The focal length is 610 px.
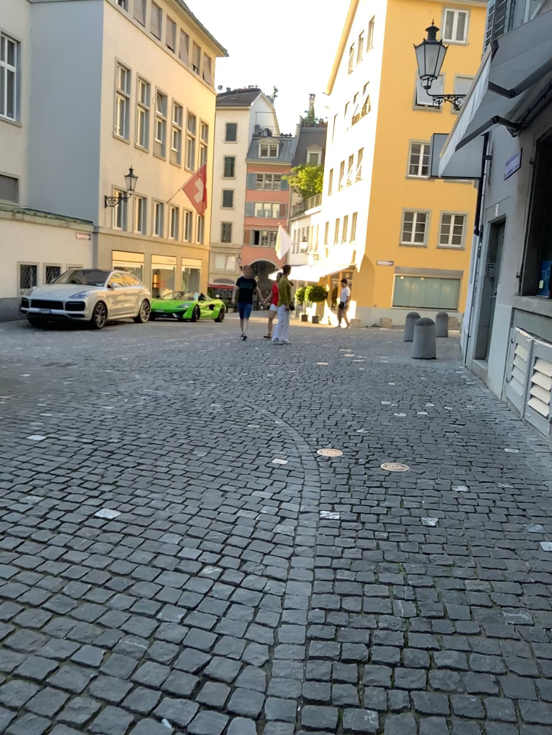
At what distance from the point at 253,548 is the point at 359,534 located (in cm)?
56

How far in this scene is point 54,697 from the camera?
179 centimetres

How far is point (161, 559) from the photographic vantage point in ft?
8.73

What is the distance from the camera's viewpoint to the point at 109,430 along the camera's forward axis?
4609 mm

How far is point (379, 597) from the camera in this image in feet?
8.07

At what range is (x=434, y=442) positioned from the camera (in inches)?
186

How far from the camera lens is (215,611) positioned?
2.30 meters

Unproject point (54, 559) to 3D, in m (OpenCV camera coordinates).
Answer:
(-0.92, 0.84, 2.57)

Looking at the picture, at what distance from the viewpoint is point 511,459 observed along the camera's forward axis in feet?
14.1

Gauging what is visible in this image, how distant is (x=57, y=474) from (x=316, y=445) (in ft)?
6.17

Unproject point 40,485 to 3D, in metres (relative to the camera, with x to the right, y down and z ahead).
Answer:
(-1.29, 0.69, 3.38)

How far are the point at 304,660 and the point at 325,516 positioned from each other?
1247 millimetres

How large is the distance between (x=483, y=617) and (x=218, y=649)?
100 cm

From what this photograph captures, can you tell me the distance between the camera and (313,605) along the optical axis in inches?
94.0

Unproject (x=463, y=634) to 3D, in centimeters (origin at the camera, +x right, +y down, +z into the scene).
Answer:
(67, 99, 220)

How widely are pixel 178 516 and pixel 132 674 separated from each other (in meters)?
1.23

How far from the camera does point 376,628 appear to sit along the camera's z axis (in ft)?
7.34
